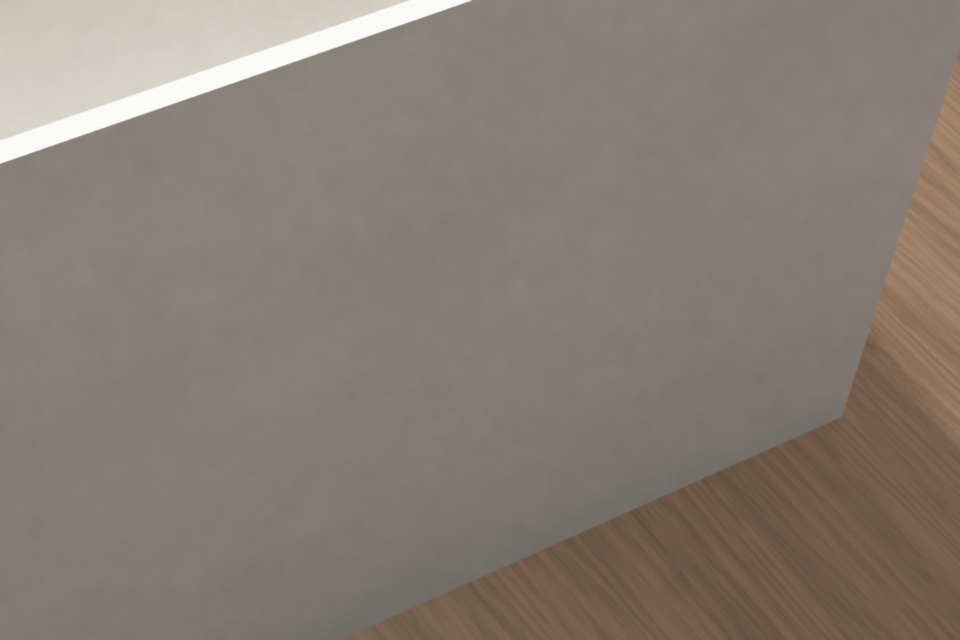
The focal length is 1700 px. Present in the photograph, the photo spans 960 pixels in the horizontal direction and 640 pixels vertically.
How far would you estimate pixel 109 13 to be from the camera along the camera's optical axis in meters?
0.600

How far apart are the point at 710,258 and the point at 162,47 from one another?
0.869ft

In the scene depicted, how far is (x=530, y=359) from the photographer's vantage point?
0.397 m

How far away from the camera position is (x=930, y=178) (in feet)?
1.836

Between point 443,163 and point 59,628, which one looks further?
point 59,628

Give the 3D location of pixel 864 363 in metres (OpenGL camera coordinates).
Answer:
(0.117, -0.013, -0.516)

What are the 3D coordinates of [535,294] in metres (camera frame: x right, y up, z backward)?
(0.012, 0.006, -0.376)

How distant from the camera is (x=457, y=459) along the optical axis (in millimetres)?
417

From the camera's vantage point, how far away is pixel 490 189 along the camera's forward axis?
339 mm

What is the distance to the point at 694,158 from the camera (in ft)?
1.196

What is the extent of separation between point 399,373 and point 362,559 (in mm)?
78

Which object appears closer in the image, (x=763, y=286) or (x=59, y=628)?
(x=59, y=628)

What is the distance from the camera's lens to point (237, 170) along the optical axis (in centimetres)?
30.1

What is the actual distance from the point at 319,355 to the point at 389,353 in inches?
0.72

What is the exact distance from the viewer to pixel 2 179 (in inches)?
10.88

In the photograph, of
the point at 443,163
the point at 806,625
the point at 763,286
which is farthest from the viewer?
the point at 806,625

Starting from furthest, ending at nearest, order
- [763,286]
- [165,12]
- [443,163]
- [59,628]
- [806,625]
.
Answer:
[165,12] > [806,625] > [763,286] > [59,628] > [443,163]

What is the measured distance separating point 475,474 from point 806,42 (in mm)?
141

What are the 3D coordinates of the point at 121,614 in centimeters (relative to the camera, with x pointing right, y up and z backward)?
(-8.4, -6.9, -39.9)

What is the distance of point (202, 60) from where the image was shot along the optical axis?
1.926 ft

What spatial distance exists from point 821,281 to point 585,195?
103mm

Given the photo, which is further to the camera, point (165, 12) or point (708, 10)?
point (165, 12)

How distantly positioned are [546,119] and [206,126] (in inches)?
2.87
